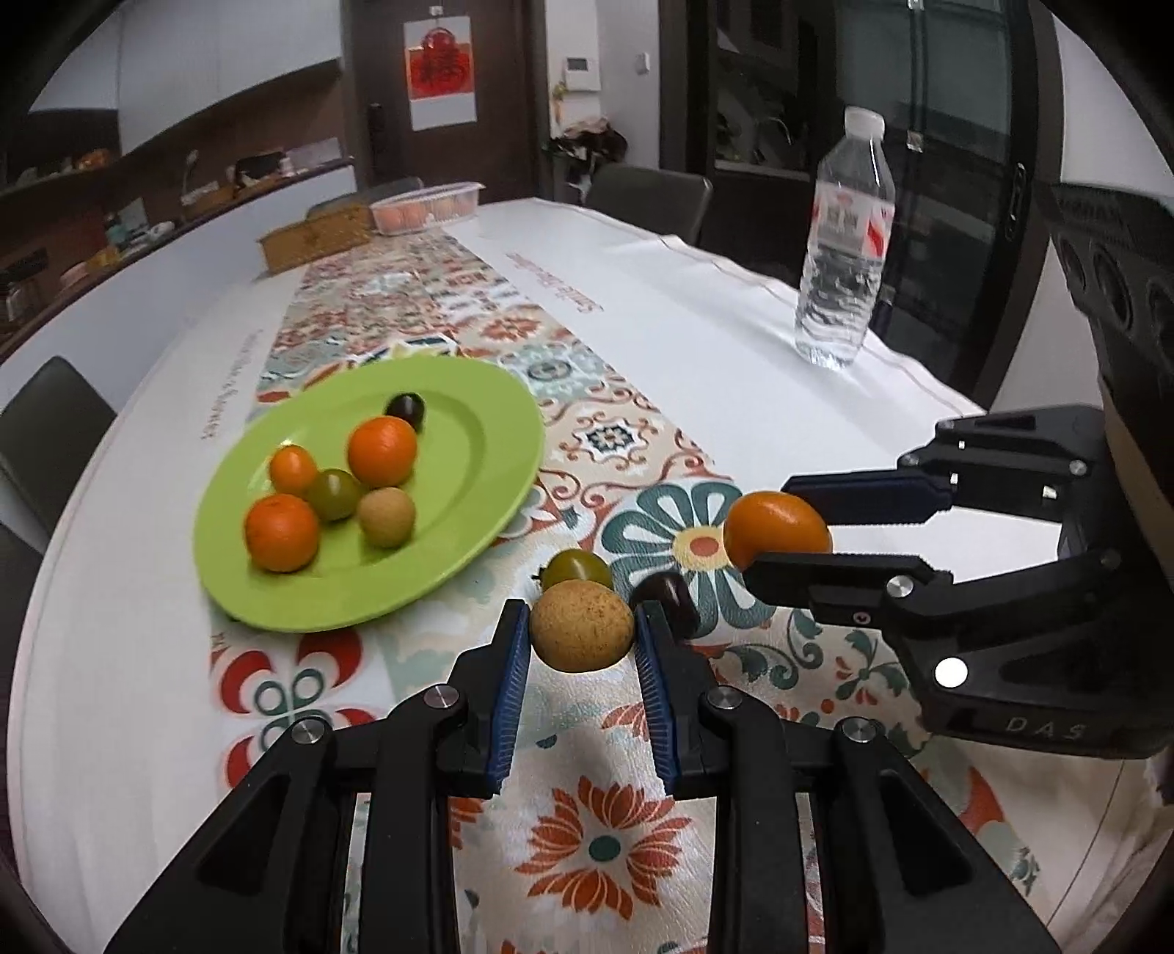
Find the distance between the speckled tan round fruit @ column 580, row 627 and the patterned runner @ column 580, row 856. Tell me briefly.
=> roughly 0.083 m
How far is the speckled tan round fruit @ column 580, row 627 from where the picture was taken? Tell me briefly.
=> Roughly 0.110 m.
Let's figure out how wide the speckled tan round fruit @ column 580, row 627 is. Tell me briefly.
=> Something like 0.027 m.
